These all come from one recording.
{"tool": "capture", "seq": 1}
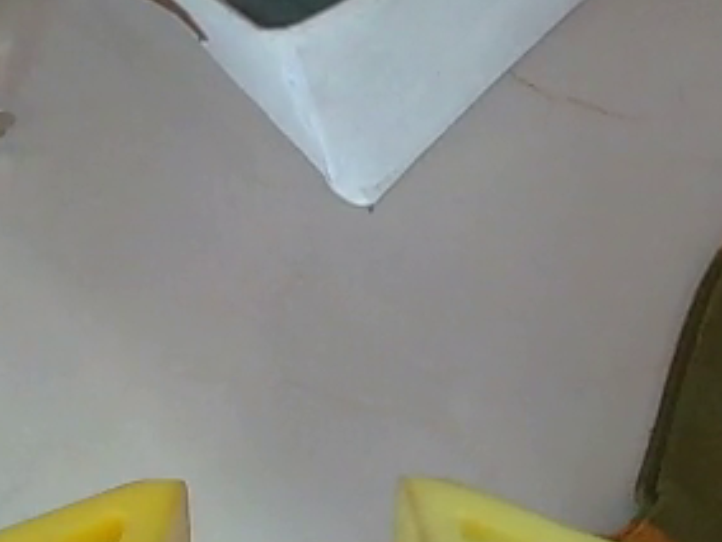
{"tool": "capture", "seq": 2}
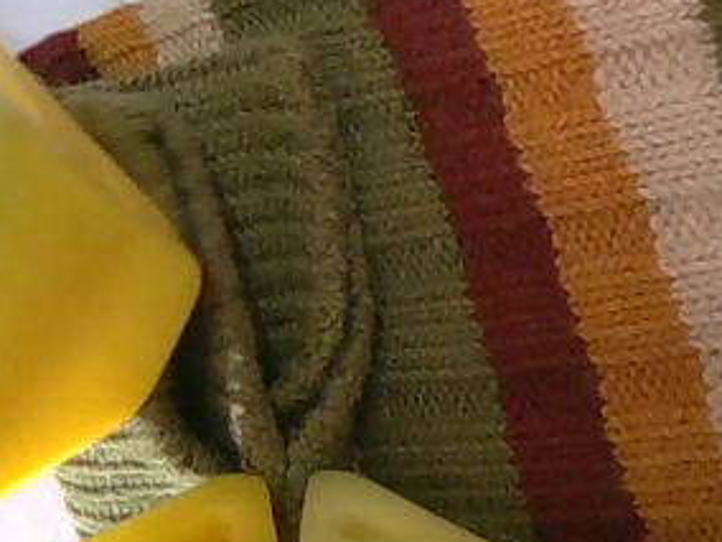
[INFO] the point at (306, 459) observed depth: 3.6 inches
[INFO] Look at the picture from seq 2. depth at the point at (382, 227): 3.8 inches
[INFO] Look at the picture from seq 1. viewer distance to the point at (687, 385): 13.9 inches
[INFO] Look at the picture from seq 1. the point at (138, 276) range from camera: 16.1 inches
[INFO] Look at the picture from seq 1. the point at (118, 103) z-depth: 17.9 inches
